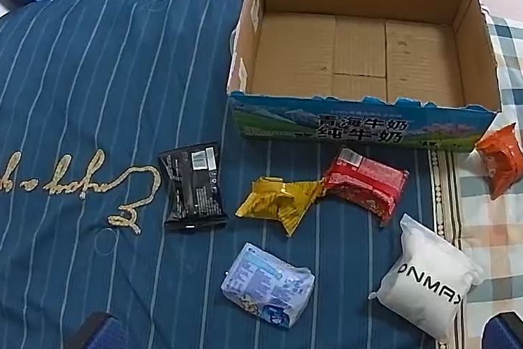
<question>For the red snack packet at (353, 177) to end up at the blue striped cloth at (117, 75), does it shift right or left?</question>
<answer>Left</answer>
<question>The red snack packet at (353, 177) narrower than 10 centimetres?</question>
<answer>Yes</answer>
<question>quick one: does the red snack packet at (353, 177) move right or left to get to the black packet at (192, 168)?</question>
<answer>Left</answer>
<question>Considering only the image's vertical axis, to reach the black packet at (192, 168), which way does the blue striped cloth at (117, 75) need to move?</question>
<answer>Down</answer>
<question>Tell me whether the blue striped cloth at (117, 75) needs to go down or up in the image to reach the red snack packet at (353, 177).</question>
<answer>Down</answer>
